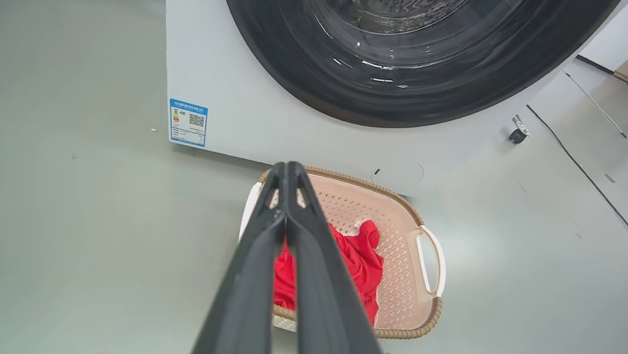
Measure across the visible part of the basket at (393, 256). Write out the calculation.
True size ≈ 24.7 cm
Endpoints: (361, 180), (426, 333)
Size in the image = √((426 − 361)² + (333 − 180)²) = 166 px
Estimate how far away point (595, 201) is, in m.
1.203
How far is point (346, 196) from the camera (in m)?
0.525
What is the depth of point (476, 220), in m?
0.828
